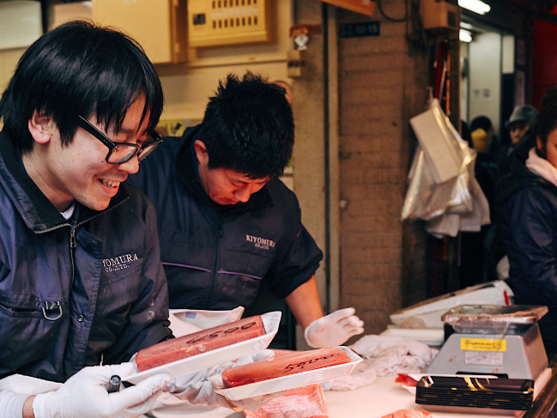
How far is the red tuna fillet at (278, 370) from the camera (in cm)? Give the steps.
Opposite edges: (222, 380), (346, 354)
Physical span ≈ 29.9 cm
Apparent span = √((346 - 222)² + (380 - 354)²) = 127 px
Focal length ≈ 690 px
Distance = focal length · physical span / apparent span = 690 · 29.9 / 127 = 162.4 cm
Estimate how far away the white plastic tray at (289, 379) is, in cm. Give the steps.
Opposite edges: (217, 390), (361, 357)
Physical span ≈ 33.5 cm
Apparent span = √((361 - 217)² + (390 - 357)²) = 148 px
Distance = focal length · physical span / apparent span = 690 · 33.5 / 148 = 156.2 cm
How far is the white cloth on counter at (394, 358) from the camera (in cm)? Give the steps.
Opposite edges: (350, 346), (437, 353)
Physical span ≈ 36.8 cm
Apparent span = √((437 - 350)² + (353 - 346)²) = 87 px
Distance = focal length · physical span / apparent span = 690 · 36.8 / 87 = 291.9 cm
